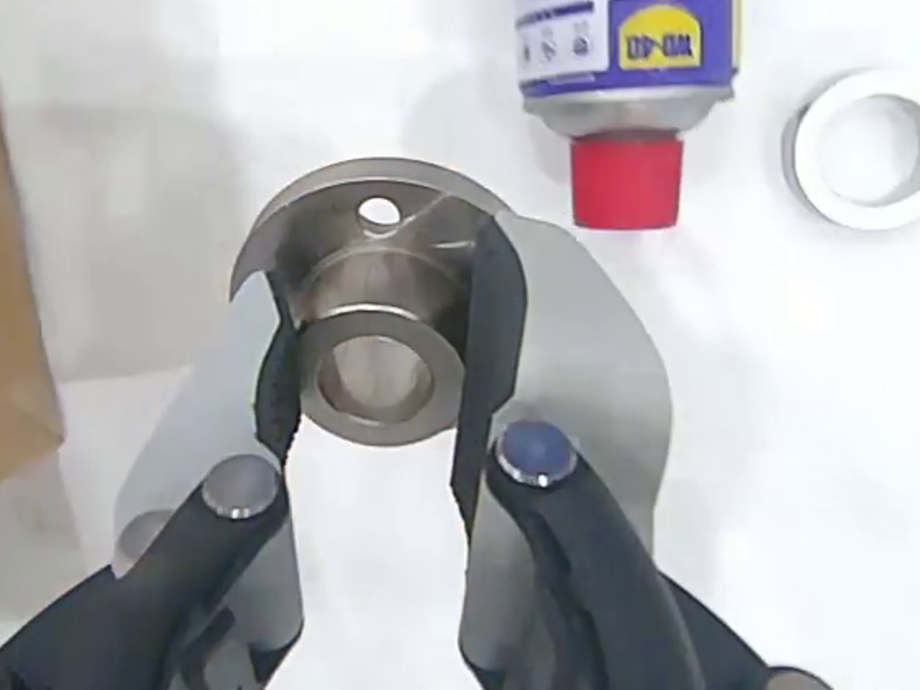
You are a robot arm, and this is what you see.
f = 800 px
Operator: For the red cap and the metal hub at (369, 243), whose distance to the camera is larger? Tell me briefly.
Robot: The farther one is the red cap.
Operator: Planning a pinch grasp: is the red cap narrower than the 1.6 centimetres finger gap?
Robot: No.
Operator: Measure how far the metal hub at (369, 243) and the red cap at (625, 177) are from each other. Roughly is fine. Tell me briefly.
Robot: The distance is about 14 centimetres.
